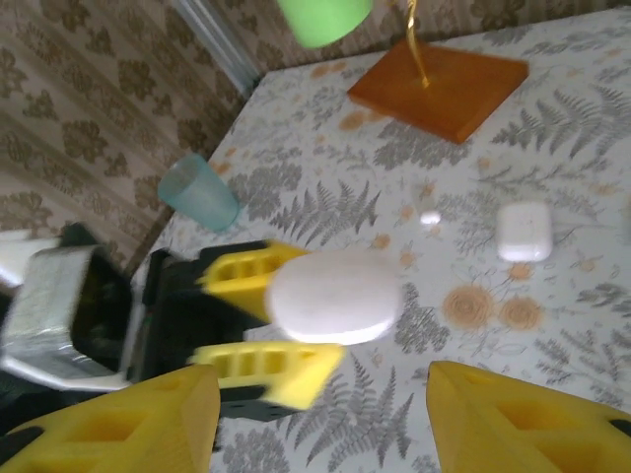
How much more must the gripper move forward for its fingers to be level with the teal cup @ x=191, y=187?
Approx. 394mm.
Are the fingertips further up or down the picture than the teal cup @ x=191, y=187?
Down.
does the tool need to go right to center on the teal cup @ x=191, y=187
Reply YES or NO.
NO.
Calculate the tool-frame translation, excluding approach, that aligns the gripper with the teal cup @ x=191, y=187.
157mm to the left, then 77mm down.
